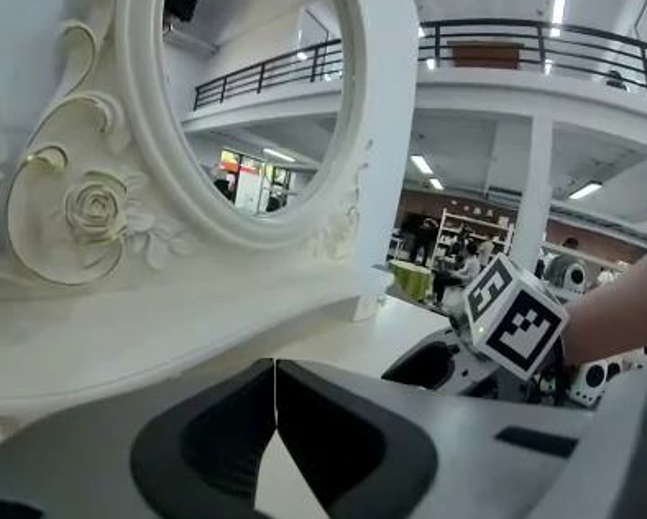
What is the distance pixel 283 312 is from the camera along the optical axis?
297mm

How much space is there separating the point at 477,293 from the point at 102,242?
36.3cm

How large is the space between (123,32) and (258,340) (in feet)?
1.406

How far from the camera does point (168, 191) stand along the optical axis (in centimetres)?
22.8

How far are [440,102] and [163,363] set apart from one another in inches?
132.16

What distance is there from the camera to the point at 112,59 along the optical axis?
132 millimetres

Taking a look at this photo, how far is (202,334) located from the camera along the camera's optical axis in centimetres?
20.9

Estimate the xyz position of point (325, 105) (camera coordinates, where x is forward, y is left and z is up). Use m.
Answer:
(3.300, -0.104, 2.253)

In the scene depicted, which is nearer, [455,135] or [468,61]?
[468,61]

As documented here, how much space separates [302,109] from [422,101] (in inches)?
70.81

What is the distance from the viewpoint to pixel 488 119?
2.439 m

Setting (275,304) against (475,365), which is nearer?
(475,365)

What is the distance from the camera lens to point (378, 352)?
0.439m

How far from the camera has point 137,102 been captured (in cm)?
16.4

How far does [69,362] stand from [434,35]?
13.730 ft

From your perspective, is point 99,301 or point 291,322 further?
point 291,322

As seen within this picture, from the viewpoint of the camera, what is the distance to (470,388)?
19.5cm

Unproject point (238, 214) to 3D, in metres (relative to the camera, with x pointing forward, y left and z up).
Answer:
(0.317, 0.113, 0.061)

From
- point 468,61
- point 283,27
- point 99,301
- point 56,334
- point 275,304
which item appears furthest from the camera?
point 283,27

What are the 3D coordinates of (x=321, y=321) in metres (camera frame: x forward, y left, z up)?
(0.505, 0.003, -0.126)

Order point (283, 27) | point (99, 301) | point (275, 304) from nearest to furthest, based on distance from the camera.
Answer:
point (99, 301) < point (275, 304) < point (283, 27)

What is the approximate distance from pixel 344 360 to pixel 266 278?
18.3 centimetres

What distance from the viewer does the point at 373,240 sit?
0.861m
